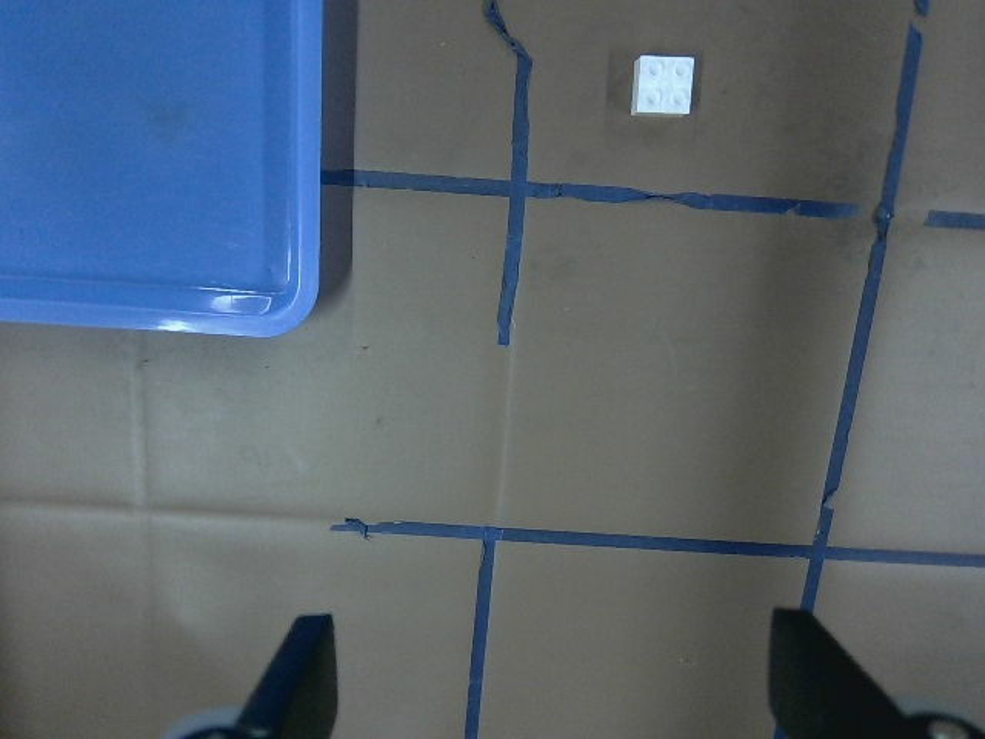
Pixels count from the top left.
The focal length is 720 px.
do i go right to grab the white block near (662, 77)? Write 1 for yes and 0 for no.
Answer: 1
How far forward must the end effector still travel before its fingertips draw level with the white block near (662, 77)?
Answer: 0.284 meters
